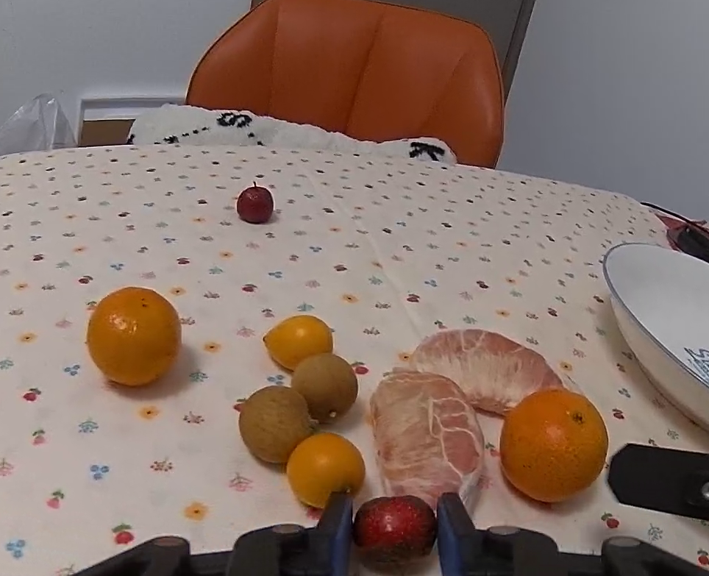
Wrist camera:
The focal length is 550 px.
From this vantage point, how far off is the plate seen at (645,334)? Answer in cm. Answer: ~23.7 centimetres
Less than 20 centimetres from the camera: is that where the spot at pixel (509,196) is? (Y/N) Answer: N
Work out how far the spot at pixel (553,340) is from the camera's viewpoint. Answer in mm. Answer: ~285 millimetres
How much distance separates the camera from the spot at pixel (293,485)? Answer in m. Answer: ~0.163 metres
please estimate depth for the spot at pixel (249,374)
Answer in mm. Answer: ~223 millimetres
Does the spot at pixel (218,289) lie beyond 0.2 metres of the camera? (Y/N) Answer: Y
